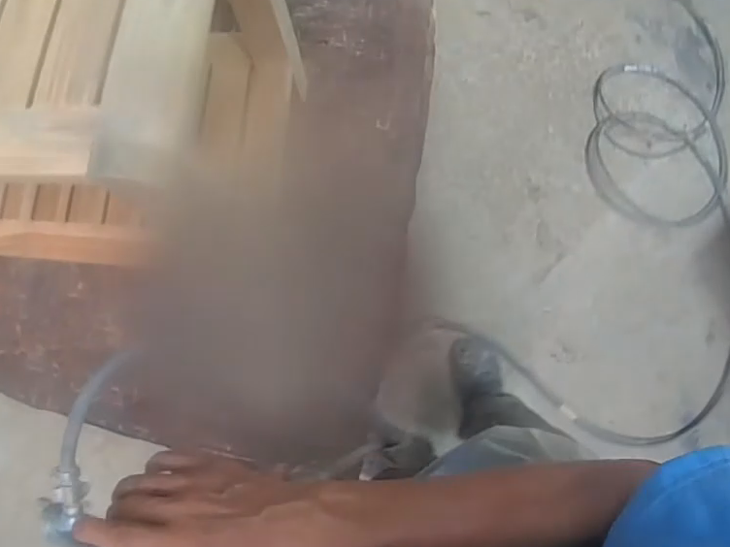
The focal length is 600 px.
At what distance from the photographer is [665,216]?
142.2cm

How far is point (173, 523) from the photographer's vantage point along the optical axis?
0.32m

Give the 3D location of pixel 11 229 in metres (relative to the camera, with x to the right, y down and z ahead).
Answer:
(-0.430, -0.056, 0.641)

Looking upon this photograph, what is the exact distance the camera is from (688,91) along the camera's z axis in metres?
1.51

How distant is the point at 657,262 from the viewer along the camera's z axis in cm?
139.9

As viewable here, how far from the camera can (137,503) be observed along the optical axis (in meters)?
0.34

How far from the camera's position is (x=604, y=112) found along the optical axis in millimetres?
1469

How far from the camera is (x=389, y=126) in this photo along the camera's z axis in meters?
0.79

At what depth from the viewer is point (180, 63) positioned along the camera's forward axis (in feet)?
1.11

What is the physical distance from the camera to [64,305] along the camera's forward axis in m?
0.76
